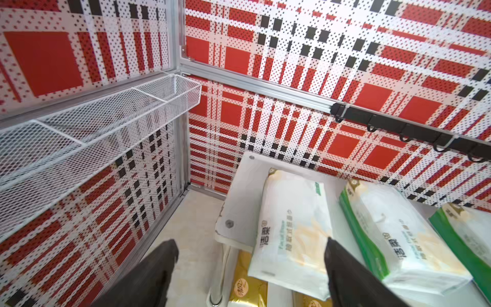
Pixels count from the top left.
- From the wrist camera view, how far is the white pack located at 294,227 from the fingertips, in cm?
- 11.6 centimetres from the fingertips.
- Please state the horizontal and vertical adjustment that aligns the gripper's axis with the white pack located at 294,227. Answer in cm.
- It's 5.2 centimetres to the right and 7.1 centimetres down.
